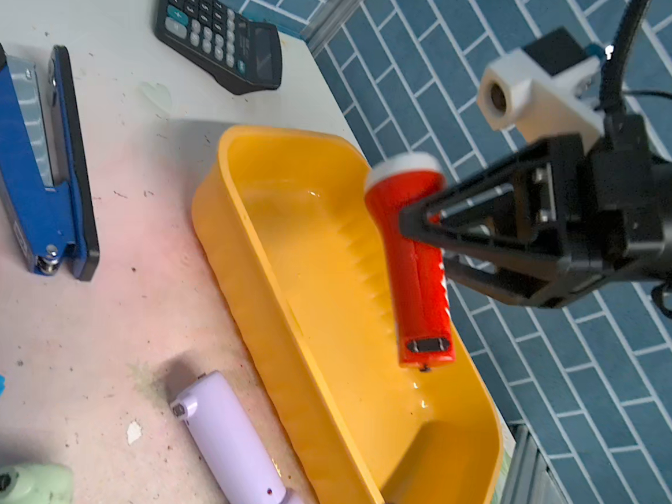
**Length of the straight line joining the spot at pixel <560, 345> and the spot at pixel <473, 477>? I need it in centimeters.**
34.6 centimeters

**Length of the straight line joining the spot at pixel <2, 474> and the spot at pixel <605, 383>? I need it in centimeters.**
72.5 centimeters

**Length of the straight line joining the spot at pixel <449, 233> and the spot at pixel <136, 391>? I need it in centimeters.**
20.1 centimeters

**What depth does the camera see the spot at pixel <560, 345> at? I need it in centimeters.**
64.9 centimeters

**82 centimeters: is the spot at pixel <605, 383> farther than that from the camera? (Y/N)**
N

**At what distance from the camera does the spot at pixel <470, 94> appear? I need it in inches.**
25.2 inches

